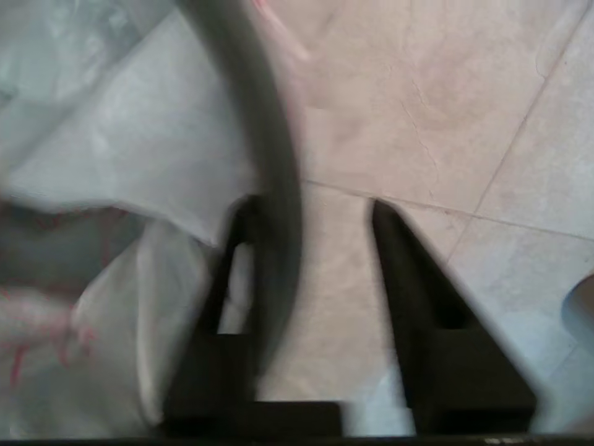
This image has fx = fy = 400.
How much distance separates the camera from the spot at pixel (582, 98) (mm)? About 406 millimeters.
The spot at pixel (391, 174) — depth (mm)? Roughly 419 millimeters from the viewpoint.
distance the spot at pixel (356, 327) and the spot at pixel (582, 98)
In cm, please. They're about 35.7 centimeters apart.
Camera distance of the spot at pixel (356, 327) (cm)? Around 52.5 centimeters.
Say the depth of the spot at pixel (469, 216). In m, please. Around 0.460 meters.
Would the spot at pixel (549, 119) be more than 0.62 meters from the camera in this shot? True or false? false
